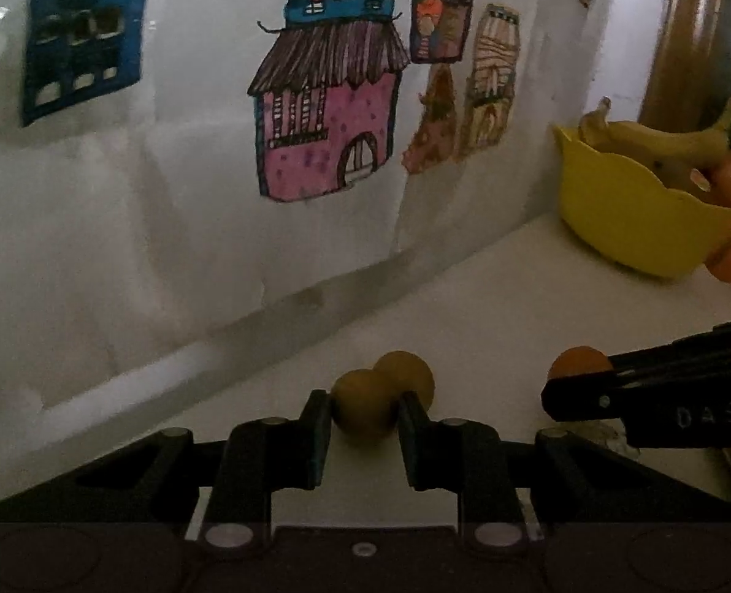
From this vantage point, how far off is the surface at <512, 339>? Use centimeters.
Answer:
Depth: 26.6 cm.
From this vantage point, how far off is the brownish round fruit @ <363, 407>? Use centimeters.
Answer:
Depth: 15.9 cm.
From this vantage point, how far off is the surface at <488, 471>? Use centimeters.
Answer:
Depth: 8.1 cm.
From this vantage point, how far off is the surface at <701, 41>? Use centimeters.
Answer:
Depth: 36.5 cm.
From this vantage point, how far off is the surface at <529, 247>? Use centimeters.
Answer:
Depth: 38.9 cm.
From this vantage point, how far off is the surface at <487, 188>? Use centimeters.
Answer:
Depth: 33.4 cm.
